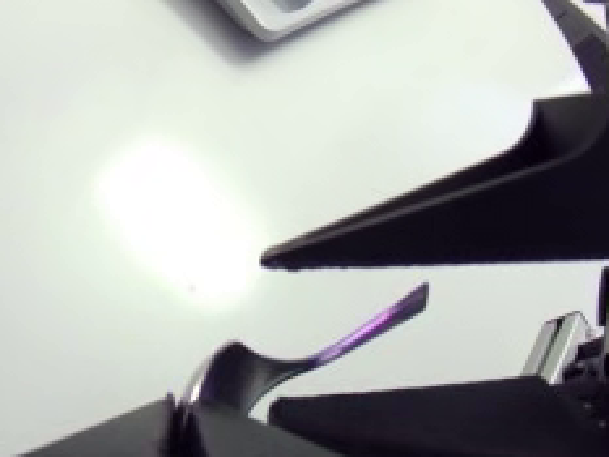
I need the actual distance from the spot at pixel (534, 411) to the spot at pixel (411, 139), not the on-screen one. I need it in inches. 13.9
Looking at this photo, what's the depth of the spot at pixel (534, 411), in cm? 13.8
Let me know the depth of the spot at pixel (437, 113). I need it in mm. 506
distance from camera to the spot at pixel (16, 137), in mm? 298
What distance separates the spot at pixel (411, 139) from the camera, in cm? 47.0
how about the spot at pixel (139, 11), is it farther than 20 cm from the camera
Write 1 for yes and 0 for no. 1
